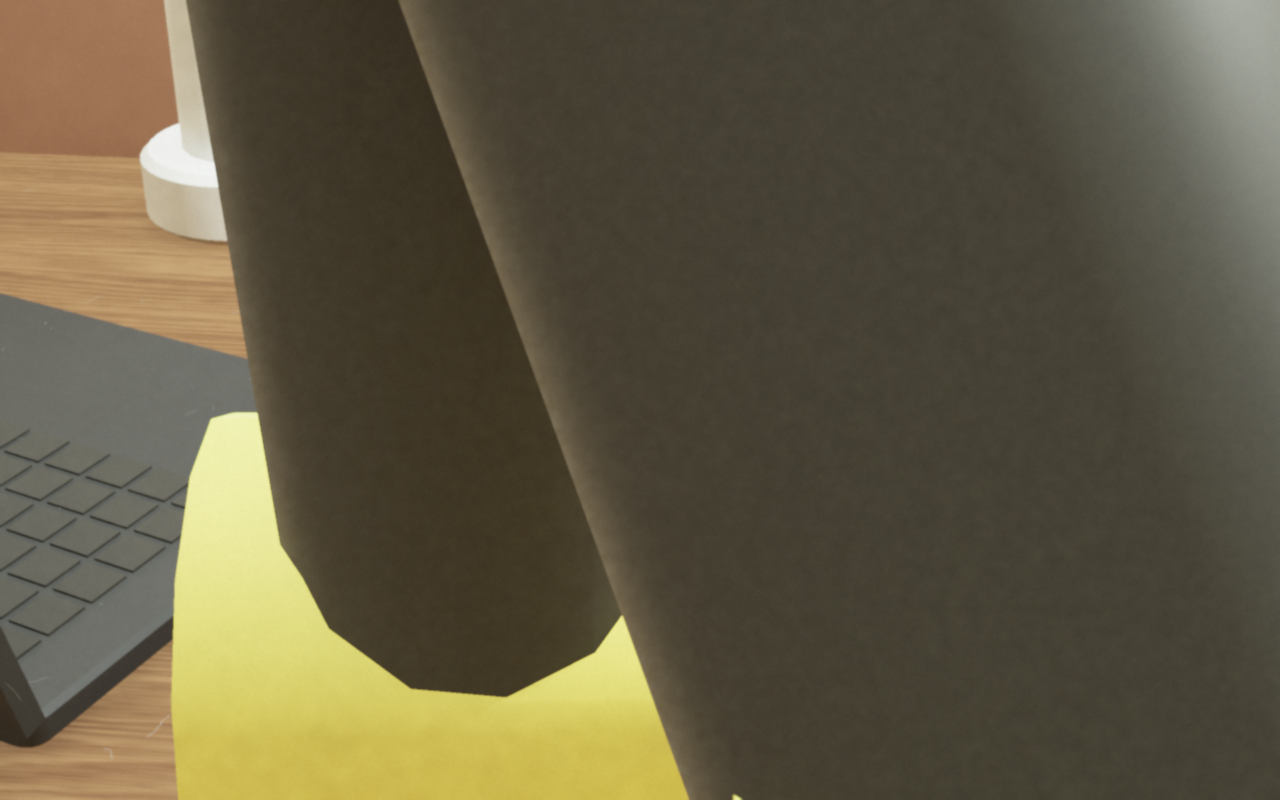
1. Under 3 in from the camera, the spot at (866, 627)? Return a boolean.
False
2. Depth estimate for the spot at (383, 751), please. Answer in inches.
12.1
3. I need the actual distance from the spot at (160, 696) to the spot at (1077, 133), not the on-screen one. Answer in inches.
17.3
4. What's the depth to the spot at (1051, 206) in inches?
4.8
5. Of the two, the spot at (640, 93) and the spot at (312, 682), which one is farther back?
spot at (312, 682)
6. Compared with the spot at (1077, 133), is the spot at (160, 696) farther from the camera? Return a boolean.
True
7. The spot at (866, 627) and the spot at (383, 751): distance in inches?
7.8
